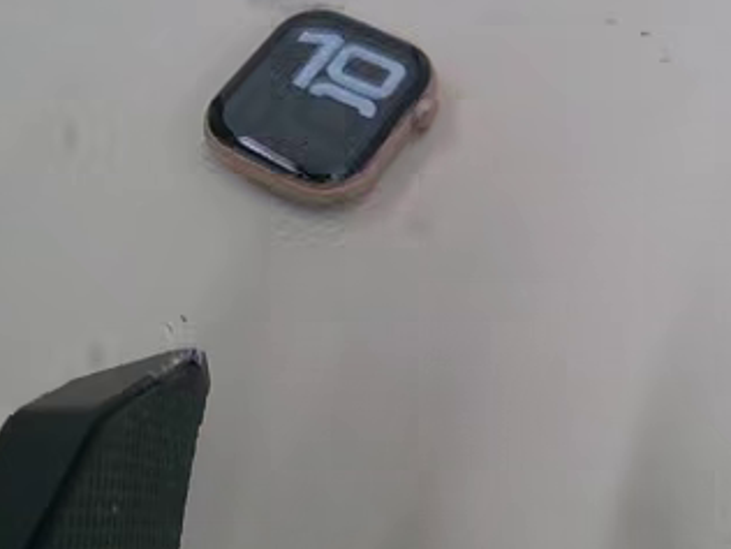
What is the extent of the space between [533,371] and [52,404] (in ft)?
0.318

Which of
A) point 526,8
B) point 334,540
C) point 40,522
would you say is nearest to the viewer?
point 40,522

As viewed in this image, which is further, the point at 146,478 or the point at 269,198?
the point at 269,198

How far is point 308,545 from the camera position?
0.144 metres

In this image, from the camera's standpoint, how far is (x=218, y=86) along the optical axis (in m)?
0.193

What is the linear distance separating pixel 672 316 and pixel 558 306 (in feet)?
0.067

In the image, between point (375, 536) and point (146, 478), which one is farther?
point (375, 536)

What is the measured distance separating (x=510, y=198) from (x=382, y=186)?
2.5cm

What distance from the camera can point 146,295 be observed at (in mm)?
169

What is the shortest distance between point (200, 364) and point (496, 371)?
0.225 feet

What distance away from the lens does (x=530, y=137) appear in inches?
7.24

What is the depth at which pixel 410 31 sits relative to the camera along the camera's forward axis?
0.199m

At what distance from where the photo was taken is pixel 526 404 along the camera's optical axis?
155 mm

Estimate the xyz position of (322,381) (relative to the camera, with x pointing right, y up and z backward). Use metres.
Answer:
(-0.007, -0.019, -0.159)

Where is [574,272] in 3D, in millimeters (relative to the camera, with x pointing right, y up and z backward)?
(39, 0, -168)

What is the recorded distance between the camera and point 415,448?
5.99 inches

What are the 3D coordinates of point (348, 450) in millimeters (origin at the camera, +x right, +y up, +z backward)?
(-3, -29, -152)

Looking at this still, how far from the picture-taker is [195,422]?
104 millimetres

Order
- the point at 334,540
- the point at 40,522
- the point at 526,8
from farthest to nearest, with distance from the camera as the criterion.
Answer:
the point at 526,8
the point at 334,540
the point at 40,522

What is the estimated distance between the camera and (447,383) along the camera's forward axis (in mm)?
158

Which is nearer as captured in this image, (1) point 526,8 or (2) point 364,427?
(2) point 364,427

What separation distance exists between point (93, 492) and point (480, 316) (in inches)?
3.99

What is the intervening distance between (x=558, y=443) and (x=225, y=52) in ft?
0.356
